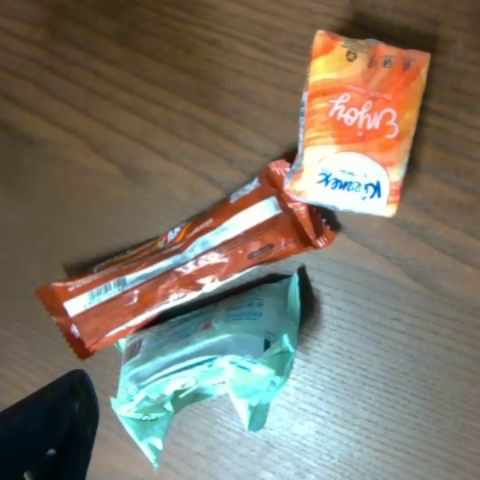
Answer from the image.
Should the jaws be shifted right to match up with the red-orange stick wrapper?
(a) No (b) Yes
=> a
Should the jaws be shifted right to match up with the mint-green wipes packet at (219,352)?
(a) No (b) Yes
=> a
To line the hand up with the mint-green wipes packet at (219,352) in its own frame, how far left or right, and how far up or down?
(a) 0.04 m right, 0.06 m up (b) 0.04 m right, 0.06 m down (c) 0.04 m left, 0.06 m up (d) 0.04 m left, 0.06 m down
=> d
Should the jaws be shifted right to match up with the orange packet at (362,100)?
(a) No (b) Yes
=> b
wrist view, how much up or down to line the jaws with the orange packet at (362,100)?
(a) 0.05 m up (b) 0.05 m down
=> a
